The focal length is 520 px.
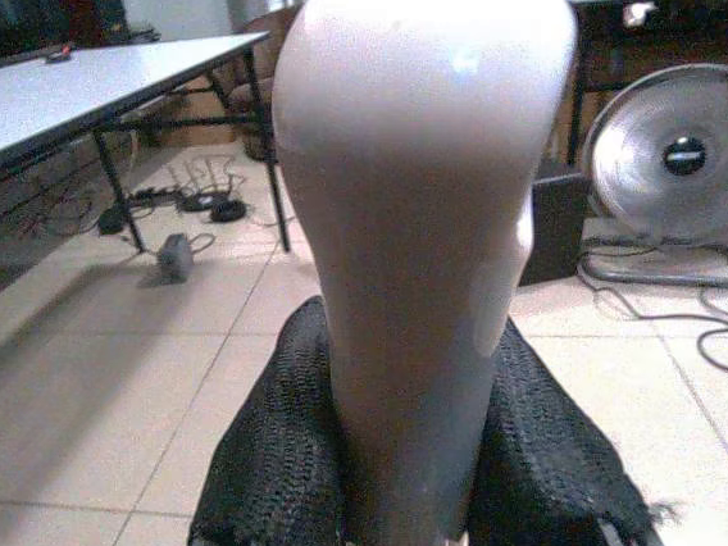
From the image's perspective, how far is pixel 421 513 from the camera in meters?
0.07

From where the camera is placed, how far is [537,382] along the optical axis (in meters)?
0.07

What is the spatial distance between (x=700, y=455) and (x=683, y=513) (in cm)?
12.4

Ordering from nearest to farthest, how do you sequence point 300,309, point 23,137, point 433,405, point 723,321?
1. point 433,405
2. point 300,309
3. point 23,137
4. point 723,321

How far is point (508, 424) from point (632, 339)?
3.991 ft

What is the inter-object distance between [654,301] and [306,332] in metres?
1.35

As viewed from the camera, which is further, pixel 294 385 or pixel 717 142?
pixel 717 142

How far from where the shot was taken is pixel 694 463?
2.867 feet

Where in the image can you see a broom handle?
(418, 233)

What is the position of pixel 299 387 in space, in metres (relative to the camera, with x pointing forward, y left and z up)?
(0.064, 0.008, -0.014)

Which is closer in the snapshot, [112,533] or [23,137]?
[23,137]

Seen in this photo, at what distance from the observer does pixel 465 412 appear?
5.8 cm

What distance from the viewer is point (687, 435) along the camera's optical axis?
0.92 meters

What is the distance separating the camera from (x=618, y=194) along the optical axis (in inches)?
50.46

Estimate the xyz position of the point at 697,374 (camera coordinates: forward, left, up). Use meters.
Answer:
(1.032, -0.652, -0.200)

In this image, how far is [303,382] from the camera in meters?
0.07

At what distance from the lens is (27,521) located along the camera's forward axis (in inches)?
34.69

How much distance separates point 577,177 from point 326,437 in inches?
49.95
